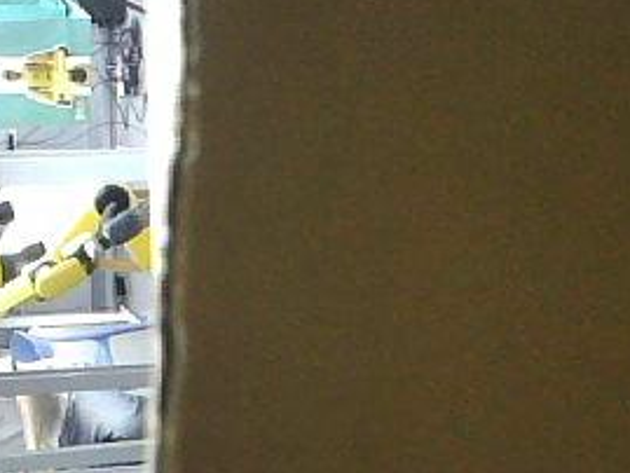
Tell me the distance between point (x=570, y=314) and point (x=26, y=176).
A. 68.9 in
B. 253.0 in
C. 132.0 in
A. 68.9 in

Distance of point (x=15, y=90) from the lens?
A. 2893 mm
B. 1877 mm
A. 2893 mm

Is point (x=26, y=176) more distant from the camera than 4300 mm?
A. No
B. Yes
A. No

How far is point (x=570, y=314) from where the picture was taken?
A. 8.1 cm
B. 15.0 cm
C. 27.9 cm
B. 15.0 cm

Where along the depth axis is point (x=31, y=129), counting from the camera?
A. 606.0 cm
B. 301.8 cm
B. 301.8 cm

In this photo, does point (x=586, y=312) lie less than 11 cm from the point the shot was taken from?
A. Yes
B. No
B. No

